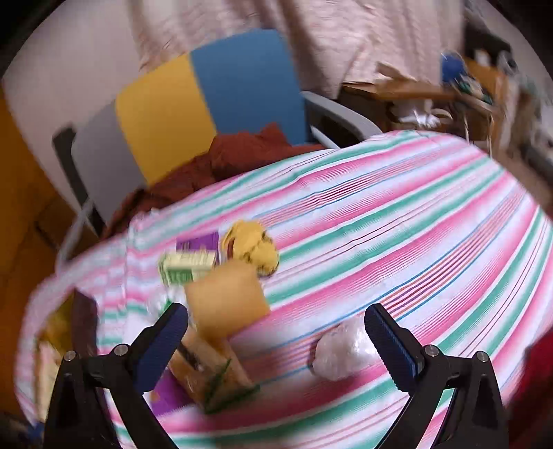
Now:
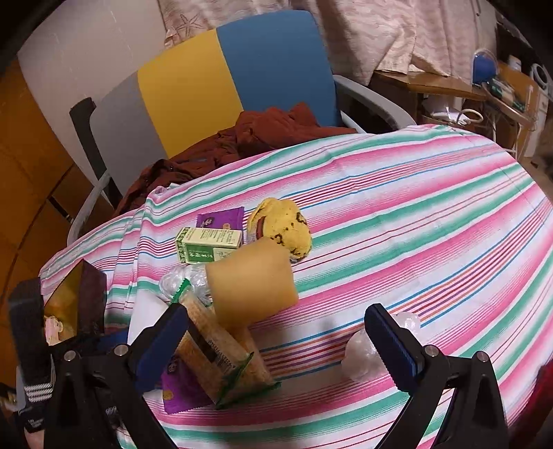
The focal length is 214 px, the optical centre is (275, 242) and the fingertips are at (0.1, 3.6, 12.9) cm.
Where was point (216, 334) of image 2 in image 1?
[198, 346]
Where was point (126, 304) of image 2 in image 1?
[117, 325]
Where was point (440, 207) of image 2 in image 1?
[403, 211]
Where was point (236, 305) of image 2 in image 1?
[214, 319]
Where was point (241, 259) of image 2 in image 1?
[213, 278]
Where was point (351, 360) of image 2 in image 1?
[322, 362]
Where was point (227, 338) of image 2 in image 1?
[209, 349]
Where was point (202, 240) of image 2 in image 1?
[181, 263]
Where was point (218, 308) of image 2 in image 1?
[198, 323]
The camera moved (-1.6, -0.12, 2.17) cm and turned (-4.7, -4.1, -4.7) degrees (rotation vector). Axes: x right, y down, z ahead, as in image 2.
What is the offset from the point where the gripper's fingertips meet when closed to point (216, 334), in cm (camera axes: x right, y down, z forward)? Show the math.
In image 1: (198, 346)
Lens distortion: too large to triangulate
Estimated depth ≈ 15.1 cm
Right of the camera ≈ -4.6 cm
Down from the camera ≈ 7.1 cm
Offset = (right, down, depth) − fingertips = (-4.6, 7.1, 15.1) − (0.1, 3.6, 12.9) = (-4.7, 3.5, 2.2) cm
Is that point where the fingertips would close? no
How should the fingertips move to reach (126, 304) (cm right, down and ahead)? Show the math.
In image 1: (117, 325)
Lens distortion: too large to triangulate
Estimated depth ≈ 23.6 cm
Right of the camera ≈ -20.8 cm
Down from the camera ≈ 8.6 cm
Offset = (right, down, depth) − fingertips = (-20.8, 8.6, 23.6) − (0.1, 3.6, 12.9) = (-20.9, 5.0, 10.7) cm
Is that point where the fingertips would close? no
